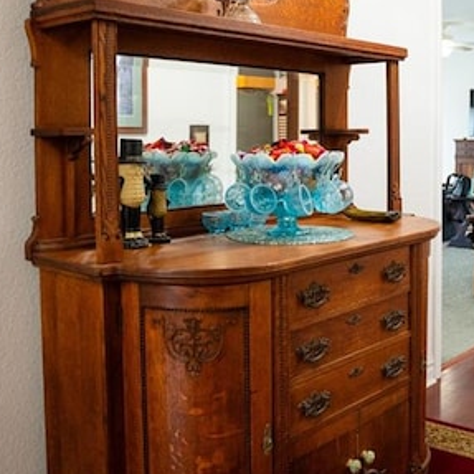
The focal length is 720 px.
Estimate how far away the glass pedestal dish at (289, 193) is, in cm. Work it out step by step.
Edge pixels: (226, 197), (347, 197)
Real span ~ 34.6 cm
Span in the image = 347 - 226 = 121 px
Distance = focal length * real span / span in the image = 720 * 34.6 / 121 = 205.9 cm
